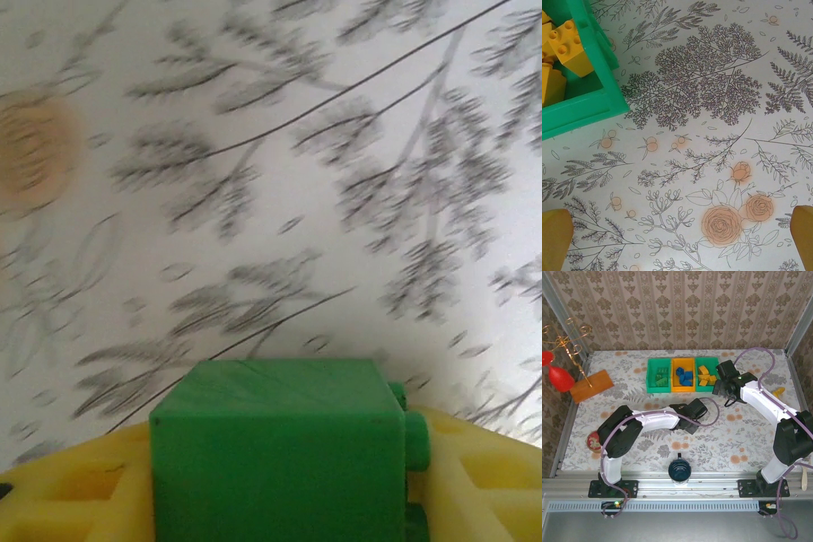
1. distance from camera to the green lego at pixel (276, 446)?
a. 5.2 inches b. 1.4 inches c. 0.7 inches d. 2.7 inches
d
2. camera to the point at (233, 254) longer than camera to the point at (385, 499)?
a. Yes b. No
a
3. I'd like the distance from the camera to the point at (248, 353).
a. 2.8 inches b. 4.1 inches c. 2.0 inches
b
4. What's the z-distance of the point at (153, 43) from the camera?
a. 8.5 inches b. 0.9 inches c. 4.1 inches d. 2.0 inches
c
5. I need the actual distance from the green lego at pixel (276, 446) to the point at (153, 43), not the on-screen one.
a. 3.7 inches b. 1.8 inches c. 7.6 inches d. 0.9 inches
a
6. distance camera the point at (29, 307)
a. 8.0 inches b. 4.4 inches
b
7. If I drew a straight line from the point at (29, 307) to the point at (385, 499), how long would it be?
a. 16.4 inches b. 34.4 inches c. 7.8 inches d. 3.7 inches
d
